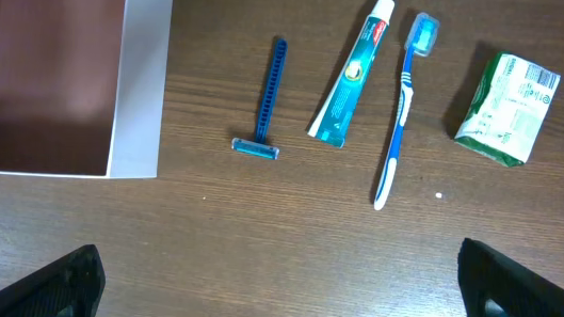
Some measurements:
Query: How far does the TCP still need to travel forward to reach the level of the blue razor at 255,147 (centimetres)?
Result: 21.7cm from the fingertips.
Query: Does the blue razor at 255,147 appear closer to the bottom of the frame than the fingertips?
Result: No.
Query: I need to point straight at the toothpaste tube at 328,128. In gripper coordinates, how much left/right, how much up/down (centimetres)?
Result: It's 5.5cm right and 5.6cm down in the gripper's frame.
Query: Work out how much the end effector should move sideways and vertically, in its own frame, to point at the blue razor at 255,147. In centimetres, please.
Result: Aligning the claw with the blue razor at 255,147 in the gripper's frame takes 1.3cm left and 7.1cm down.
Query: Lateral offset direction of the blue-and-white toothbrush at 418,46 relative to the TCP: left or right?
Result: Confirmed: right.
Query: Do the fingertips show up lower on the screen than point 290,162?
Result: Yes.
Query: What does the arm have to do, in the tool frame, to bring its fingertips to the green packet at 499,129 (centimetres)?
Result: Using the gripper's own axes, the move from the fingertips to the green packet at 499,129 is 19.7cm right, 4.4cm down and 20.0cm forward.
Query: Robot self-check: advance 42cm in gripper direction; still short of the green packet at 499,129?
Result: No
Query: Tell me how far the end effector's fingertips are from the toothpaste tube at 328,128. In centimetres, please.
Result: approx 24.1cm
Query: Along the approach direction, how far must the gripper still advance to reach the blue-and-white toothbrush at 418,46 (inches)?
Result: 10.2in forward.
